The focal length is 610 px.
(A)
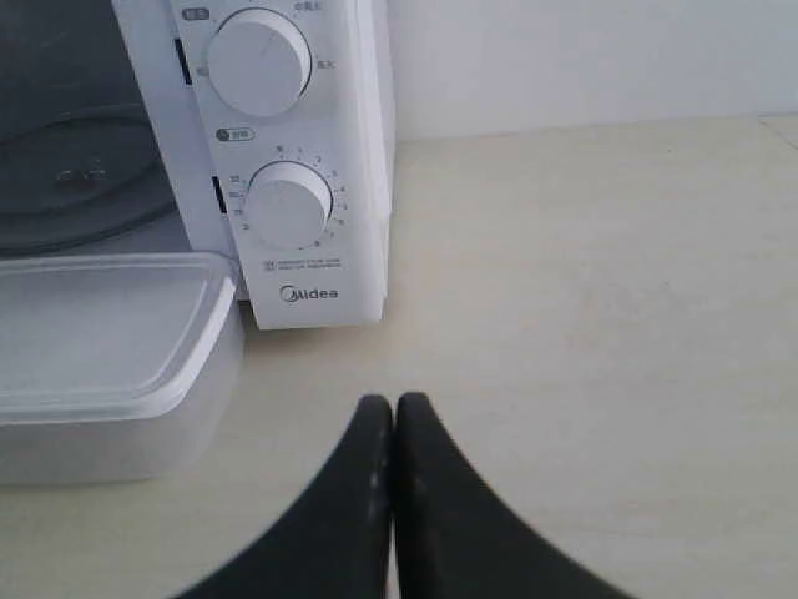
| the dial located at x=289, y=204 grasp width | 4.4 centimetres |
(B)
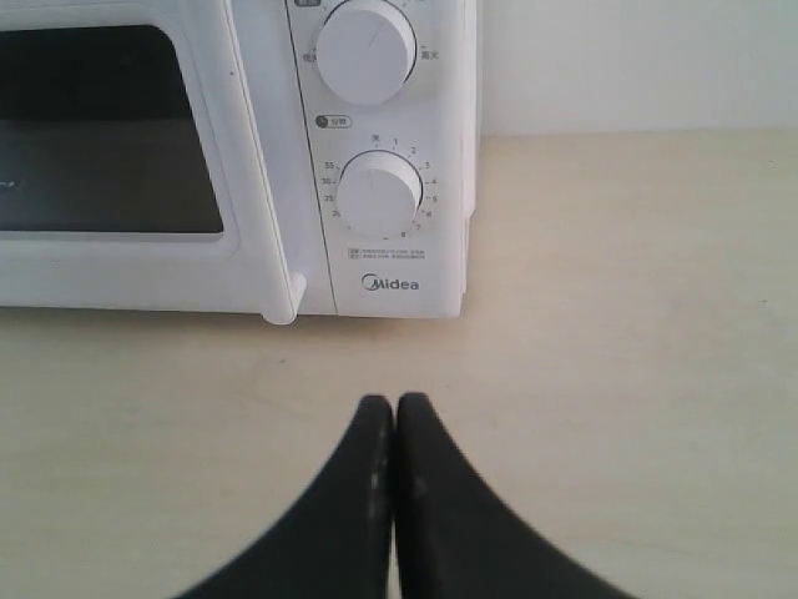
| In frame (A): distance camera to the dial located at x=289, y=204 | 32.6 centimetres |
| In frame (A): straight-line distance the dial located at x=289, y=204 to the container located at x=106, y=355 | 12.0 centimetres |
